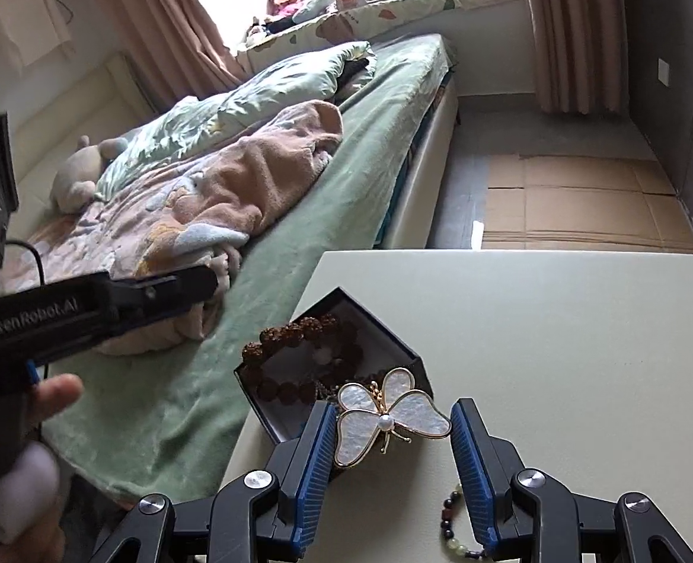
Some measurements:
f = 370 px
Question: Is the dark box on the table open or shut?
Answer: Open

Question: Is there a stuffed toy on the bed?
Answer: Yes, there is

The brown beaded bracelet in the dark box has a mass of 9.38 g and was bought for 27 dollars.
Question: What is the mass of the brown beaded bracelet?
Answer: The brown beaded bracelet has a mass of 9.38 g.

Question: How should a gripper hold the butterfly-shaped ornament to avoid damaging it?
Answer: Gently, by its edges

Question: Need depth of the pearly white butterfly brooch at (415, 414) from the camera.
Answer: The range from the camera to the pearly white butterfly brooch at (415, 414) is 123 millimetres.

